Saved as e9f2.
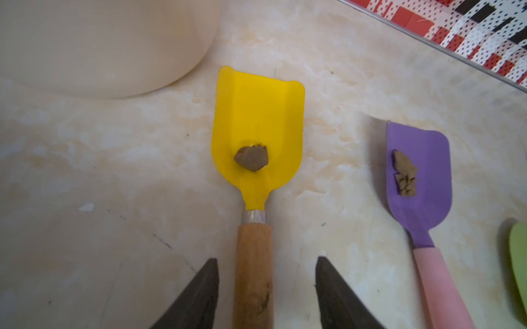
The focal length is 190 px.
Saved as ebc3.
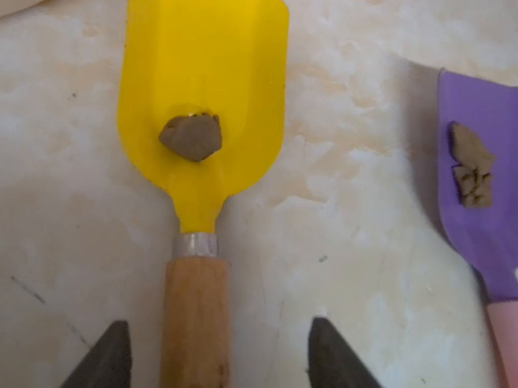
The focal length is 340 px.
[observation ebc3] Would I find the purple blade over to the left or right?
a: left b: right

b: right

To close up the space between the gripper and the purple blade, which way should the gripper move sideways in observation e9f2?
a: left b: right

b: right

